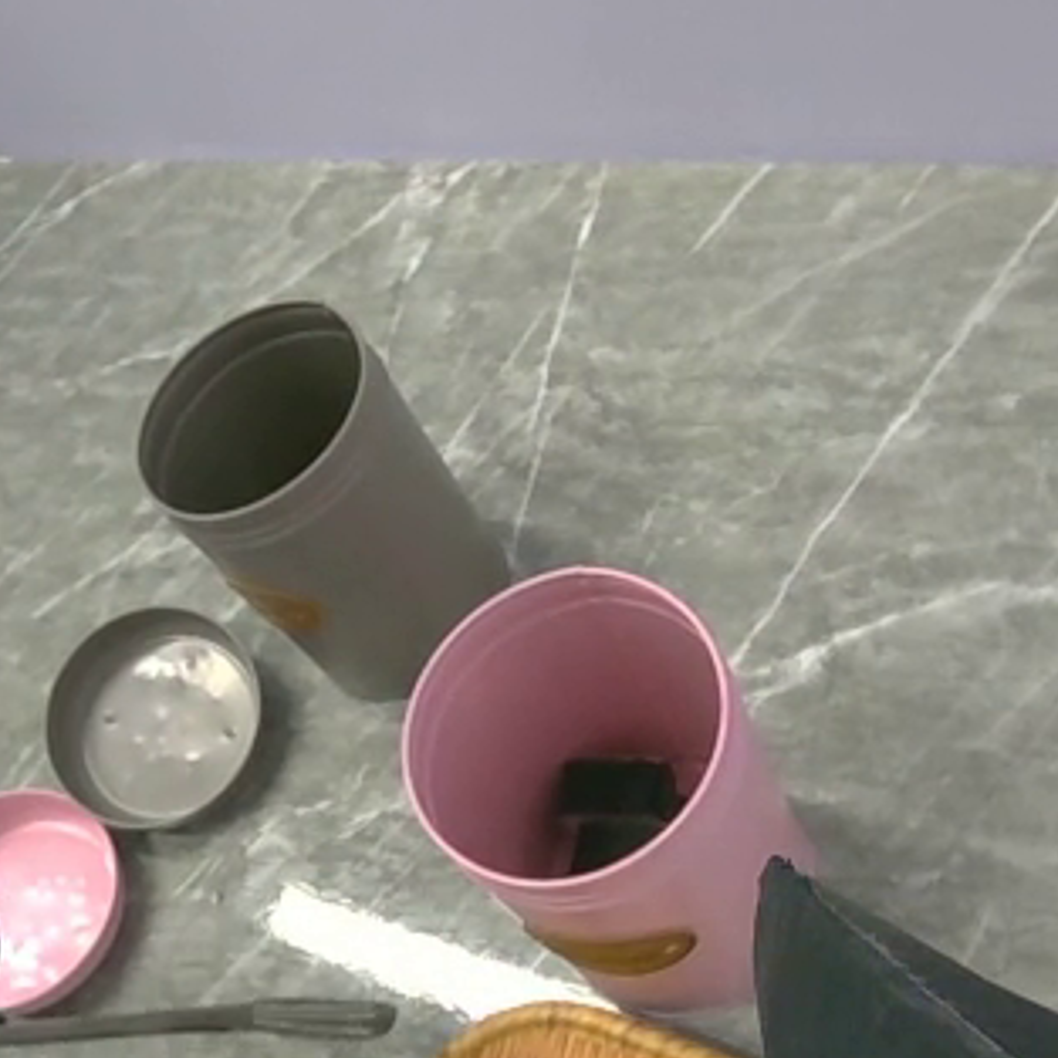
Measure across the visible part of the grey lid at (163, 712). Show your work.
Physical size ≈ 11.0 cm
Edge pixels: (76, 800), (234, 642)
Apparent size = √((234 - 76)² + (800 - 642)²) = 223 px
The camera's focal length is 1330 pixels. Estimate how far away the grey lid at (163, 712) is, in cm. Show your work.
Distance from the camera = focal length · physical size / apparent size = 1330 · 11.0 / 223 = 65.6 cm
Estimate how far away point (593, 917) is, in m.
0.40
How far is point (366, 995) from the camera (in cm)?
56.4
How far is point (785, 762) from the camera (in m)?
0.53
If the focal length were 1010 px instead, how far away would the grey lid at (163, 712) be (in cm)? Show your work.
Distance from the camera = focal length · physical size / apparent size = 1010 · 11.0 / 223 = 49.8 cm
